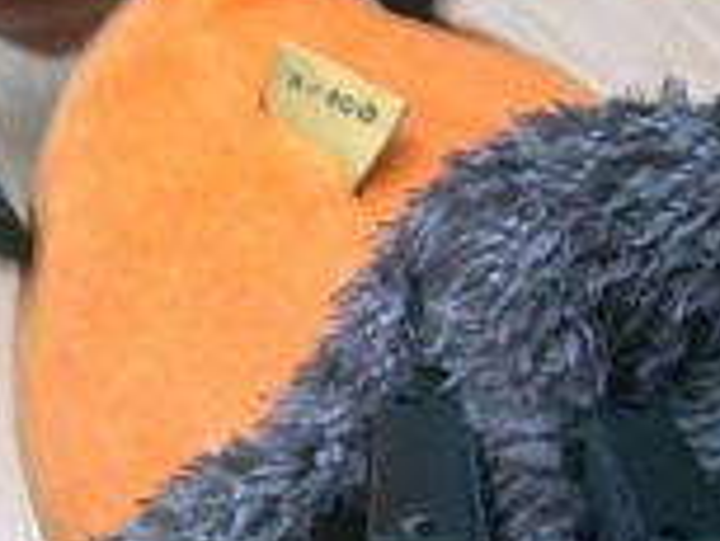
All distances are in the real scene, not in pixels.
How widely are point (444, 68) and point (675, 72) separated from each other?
0.171 m

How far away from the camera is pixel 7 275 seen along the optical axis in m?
0.288

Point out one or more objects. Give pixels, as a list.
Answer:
- small yellow tag (327, 110)

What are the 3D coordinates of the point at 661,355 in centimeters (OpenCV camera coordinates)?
(2.6, 0.7, 8.8)

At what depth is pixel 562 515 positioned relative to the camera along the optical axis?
0.082m

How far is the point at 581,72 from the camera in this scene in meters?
0.309

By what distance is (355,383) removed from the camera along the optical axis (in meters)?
0.090

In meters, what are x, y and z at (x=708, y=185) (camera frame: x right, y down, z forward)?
(0.028, -0.007, 0.082)

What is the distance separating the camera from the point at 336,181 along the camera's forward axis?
13.8 centimetres

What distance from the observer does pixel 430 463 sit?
79 mm

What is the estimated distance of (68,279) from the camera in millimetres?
151

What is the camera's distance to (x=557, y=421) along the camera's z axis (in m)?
0.087
